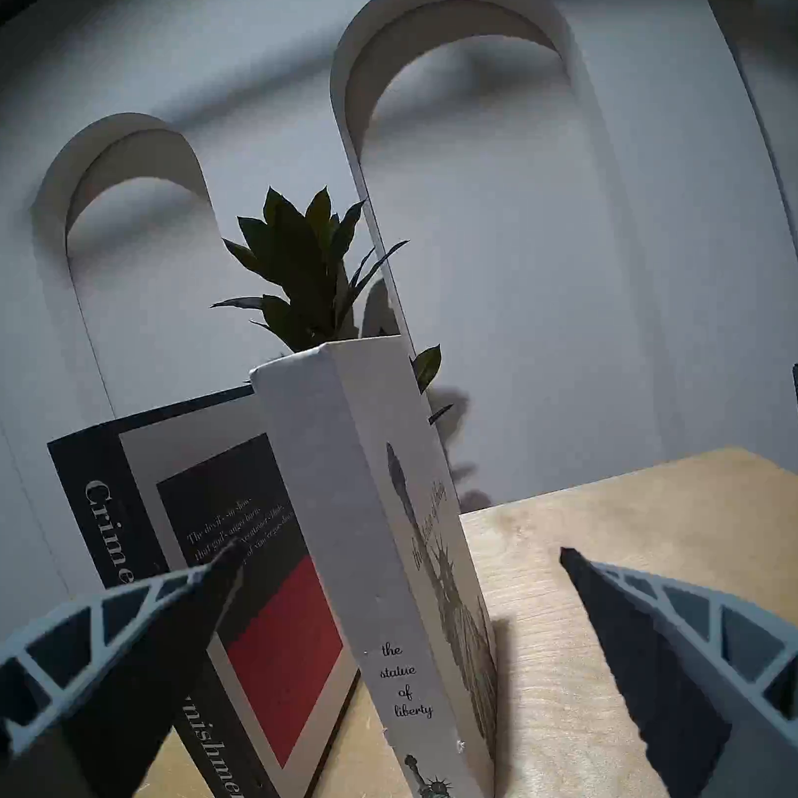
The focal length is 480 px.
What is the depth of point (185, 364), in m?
1.85
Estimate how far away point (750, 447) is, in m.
1.47
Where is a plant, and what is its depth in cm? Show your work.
Position in the image: (294, 250)
Edge pixels: (268, 329), (331, 210)
Size in pixels = √((331 − 268)² + (329 − 210)²) = 135 px
Actual size ≈ 36.4 cm
Distance = focal length × actual size ÷ size in pixels = 480 × 36.4 ÷ 135 = 129.4 cm
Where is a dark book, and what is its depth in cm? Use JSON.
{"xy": [163, 485], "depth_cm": 24.8}
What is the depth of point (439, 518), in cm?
31.3
